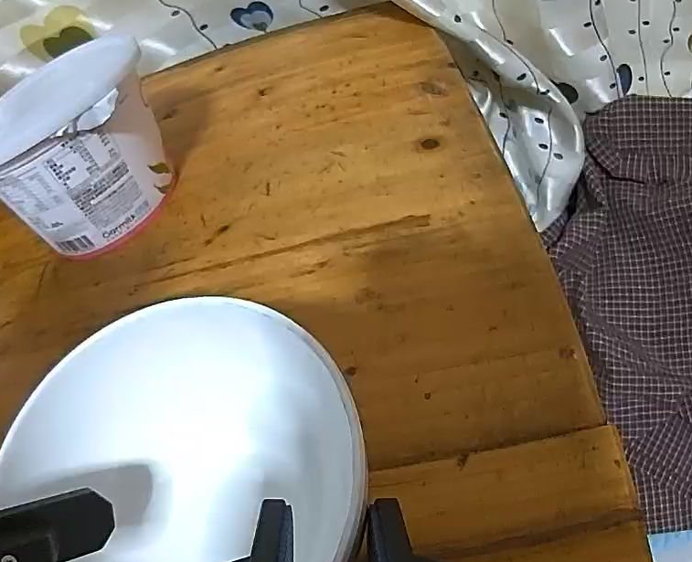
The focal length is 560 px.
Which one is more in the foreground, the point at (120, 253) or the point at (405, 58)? the point at (120, 253)
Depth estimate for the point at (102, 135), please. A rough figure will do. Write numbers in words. two hundred fifty-two millimetres
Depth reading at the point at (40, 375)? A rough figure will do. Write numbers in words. two hundred forty-six millimetres
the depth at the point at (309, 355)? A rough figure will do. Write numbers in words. one hundred thirty-seven millimetres
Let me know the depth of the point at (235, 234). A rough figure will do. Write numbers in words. two hundred seventy-two millimetres
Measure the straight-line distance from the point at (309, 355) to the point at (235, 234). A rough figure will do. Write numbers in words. one hundred forty-eight millimetres
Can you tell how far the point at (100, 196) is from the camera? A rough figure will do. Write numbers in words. two hundred sixty-nine millimetres
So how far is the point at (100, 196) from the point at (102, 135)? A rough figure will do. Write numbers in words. thirty-three millimetres
